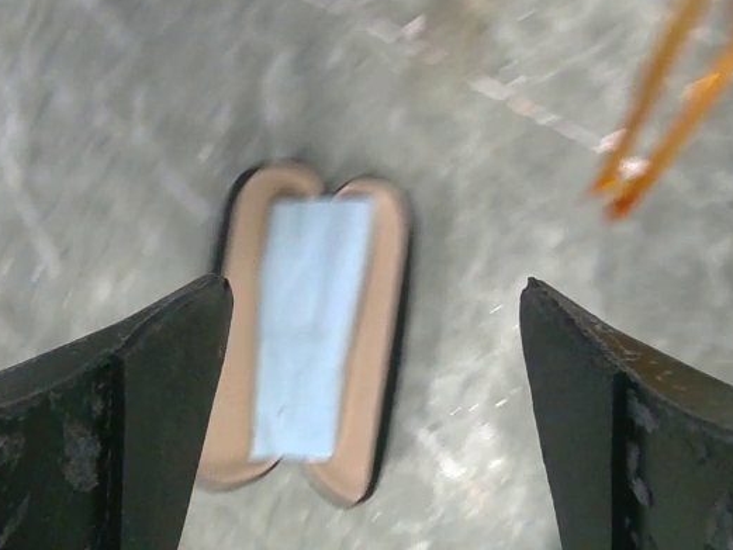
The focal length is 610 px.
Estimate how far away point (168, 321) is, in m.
0.109
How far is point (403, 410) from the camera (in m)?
0.334
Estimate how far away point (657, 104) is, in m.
0.326
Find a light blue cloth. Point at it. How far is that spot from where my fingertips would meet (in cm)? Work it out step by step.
Where the fingertips would meet: pixel (373, 287), depth ≈ 14.9 cm
Light blue cloth: pixel (318, 232), depth ≈ 30.9 cm
Forward = object depth - fingertip depth = 30.9 - 14.9 = 16.0 cm
Right of the fingertips ≈ -3.4 cm
Down from the fingertips ≈ -0.9 cm
Distance = sqrt(forward^2 + right^2 + down^2) = sqrt(16.0^2 + (-3.4)^2 + (-0.9)^2) = 16.4 cm
